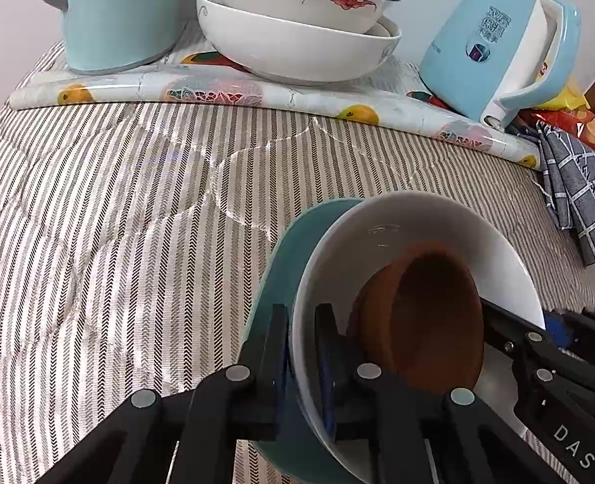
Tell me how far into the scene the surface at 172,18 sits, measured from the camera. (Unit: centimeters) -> 22.5 cm
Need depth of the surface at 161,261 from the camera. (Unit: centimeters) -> 16.0 cm
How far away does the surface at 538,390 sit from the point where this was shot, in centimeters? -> 7.2 cm
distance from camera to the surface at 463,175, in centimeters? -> 26.2 cm
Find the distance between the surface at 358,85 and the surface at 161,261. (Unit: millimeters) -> 253 mm
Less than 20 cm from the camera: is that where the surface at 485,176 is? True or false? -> false
